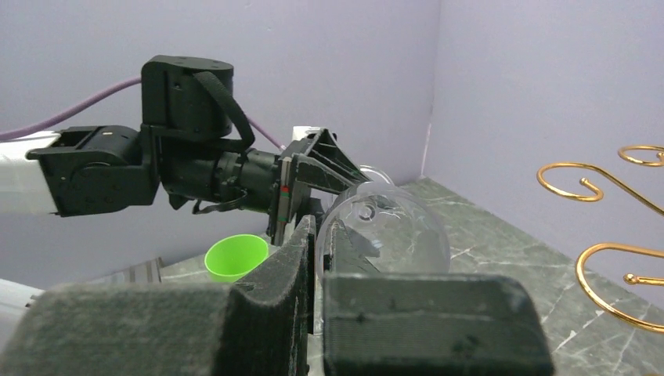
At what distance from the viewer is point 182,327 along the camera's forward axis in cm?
3.1

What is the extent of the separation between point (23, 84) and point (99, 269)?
0.344 m

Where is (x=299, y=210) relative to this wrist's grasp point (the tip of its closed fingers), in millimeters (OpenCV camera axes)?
(-27, 2, 143)

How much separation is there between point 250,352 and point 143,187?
0.887ft

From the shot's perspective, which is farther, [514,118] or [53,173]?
[514,118]

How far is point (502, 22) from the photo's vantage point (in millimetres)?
669

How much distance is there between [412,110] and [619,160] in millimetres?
448

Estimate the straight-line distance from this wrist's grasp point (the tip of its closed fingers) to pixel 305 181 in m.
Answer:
0.111

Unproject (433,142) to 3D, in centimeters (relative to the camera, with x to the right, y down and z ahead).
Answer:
(26.0, -12.0, 92.6)

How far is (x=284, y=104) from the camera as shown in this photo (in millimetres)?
691

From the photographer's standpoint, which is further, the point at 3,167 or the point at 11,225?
the point at 11,225

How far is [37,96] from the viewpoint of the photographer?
49.2 cm

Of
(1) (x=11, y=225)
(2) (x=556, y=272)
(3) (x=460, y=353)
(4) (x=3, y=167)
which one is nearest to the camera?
(3) (x=460, y=353)

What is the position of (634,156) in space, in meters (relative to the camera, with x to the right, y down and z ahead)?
(0.470, -0.048, 0.532)

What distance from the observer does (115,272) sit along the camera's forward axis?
2.166 feet

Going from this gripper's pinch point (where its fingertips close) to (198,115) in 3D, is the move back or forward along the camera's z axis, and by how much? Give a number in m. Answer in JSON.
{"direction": "forward", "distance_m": 0.107}

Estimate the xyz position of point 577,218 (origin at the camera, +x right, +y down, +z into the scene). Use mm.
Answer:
(452, 60, 635)

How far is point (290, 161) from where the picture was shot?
26.0 cm

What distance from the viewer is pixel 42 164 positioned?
0.250m

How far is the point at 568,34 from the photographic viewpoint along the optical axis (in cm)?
57.1

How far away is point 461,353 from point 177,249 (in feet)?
2.522

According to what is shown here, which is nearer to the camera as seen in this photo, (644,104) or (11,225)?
(644,104)

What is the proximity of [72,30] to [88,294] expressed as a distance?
623 mm

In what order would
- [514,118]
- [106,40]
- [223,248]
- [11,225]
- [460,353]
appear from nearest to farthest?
[460,353]
[223,248]
[106,40]
[11,225]
[514,118]

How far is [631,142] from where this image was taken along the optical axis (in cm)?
53.2

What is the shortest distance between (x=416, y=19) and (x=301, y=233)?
30.80 inches

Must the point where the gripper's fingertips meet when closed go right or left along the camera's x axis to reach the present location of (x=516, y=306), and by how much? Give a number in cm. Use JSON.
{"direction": "right", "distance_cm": 2.3}
